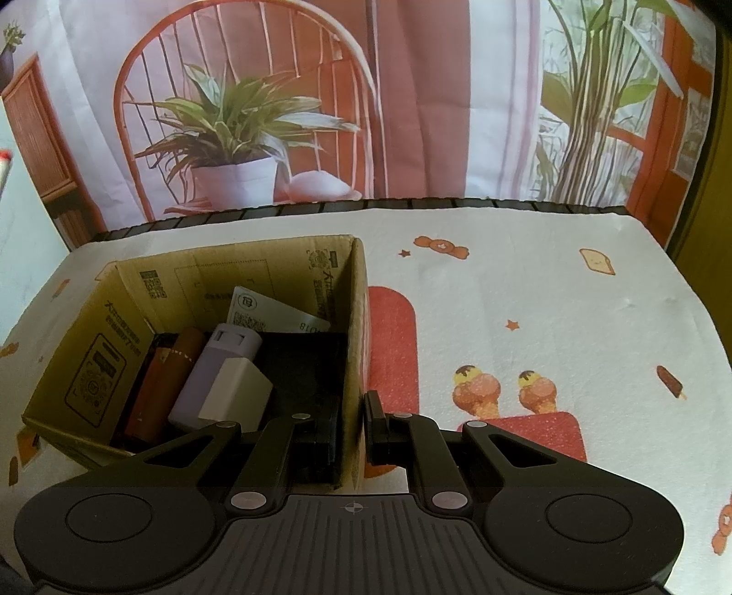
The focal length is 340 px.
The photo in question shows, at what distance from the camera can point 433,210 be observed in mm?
427

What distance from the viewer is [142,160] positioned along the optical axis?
0.393 metres

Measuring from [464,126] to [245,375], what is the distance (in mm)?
400

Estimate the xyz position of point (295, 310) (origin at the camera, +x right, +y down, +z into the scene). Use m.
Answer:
(-0.044, -0.008, 0.228)

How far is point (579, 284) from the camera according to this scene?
12.24 inches

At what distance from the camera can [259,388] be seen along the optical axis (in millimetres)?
204

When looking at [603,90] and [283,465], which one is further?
[603,90]

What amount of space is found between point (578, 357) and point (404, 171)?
12.79 inches

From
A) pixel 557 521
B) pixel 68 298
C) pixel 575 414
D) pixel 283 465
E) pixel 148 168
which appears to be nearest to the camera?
pixel 557 521

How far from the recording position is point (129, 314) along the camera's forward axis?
0.224 m

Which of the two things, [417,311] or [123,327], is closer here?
[123,327]

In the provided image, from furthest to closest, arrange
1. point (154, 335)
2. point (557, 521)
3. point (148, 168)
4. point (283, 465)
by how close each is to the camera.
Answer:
1. point (148, 168)
2. point (154, 335)
3. point (283, 465)
4. point (557, 521)

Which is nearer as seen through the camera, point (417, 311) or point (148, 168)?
point (417, 311)

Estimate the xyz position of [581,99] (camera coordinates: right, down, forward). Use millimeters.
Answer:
(313, -316, 329)

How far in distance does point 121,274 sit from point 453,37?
42.5cm

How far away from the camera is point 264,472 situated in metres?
0.065

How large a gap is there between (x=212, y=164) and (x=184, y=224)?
0.104m

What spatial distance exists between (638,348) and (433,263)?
233mm

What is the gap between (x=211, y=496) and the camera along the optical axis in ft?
0.187

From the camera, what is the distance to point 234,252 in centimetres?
20.4

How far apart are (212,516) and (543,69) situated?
0.518 meters

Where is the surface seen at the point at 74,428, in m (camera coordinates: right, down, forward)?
(-0.183, 0.068, 0.154)

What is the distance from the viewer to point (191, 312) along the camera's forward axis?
229 mm
